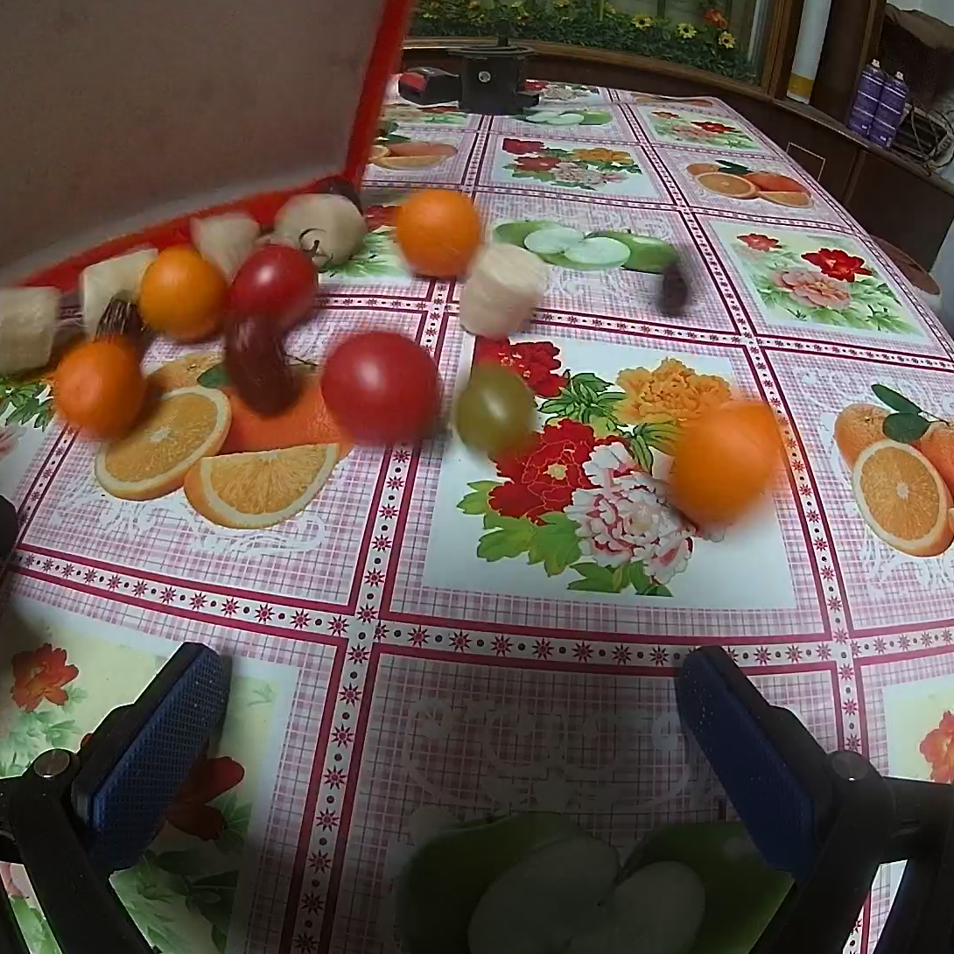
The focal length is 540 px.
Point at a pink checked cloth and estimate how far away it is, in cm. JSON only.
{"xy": [541, 612], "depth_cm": 12.1}
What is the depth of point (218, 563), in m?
0.129
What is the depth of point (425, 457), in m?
0.149
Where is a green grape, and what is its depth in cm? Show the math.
Location: (496, 407)
Edges: (474, 453), (516, 375)
Span in pixels = √((516 - 474)² + (453 - 375)²) = 89 px
Real span ≈ 2.3 cm
Distance from the camera = focal length × real span / span in pixels = 540 × 2.3 / 89 = 14.0 cm
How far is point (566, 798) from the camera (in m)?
0.096
